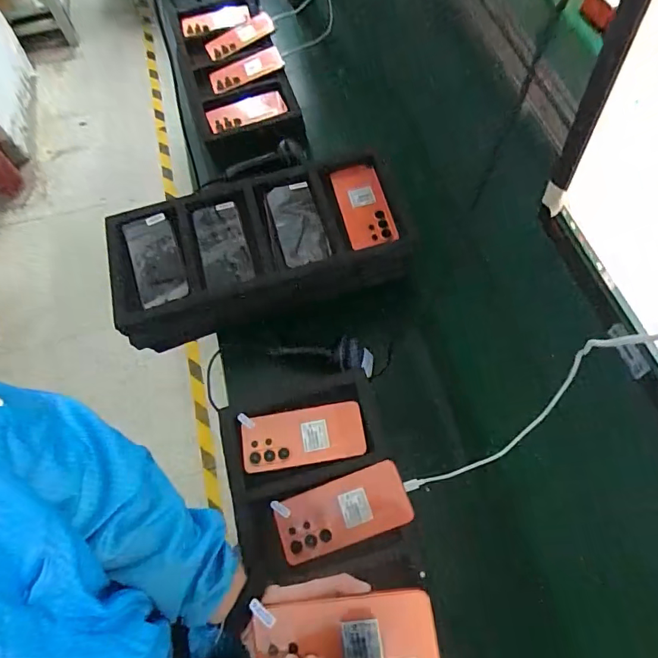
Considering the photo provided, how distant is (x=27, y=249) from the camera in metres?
1.69

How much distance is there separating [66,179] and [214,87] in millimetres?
1135

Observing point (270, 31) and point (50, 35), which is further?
point (50, 35)

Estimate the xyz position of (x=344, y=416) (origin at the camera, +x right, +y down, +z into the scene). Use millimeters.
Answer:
(21, 124, 642)

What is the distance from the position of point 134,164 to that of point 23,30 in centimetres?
84.8

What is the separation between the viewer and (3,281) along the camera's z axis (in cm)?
161.7

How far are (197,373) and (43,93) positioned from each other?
4.999ft

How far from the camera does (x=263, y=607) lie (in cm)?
43.8

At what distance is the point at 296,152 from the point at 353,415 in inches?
22.45

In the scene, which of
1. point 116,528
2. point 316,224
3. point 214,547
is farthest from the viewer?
point 316,224

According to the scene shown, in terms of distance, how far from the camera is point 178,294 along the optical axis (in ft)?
2.28

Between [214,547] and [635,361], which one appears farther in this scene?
[214,547]

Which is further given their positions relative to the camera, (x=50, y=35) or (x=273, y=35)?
(x=50, y=35)

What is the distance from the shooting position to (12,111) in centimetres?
193.9

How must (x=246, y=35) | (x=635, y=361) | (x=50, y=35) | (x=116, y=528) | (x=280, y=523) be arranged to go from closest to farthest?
(x=635, y=361), (x=116, y=528), (x=280, y=523), (x=246, y=35), (x=50, y=35)

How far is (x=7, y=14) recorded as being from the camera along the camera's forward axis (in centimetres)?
197.8

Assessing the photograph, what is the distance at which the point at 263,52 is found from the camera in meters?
1.04

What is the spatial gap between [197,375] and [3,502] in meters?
1.26

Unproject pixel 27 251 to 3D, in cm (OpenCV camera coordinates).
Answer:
(-111.6, -28.8, 168.6)

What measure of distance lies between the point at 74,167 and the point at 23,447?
6.354 feet

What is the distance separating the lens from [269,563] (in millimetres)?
575

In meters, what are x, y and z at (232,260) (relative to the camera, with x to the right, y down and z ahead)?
(-0.154, -0.109, 0.728)

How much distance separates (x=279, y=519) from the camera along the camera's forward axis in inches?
23.21
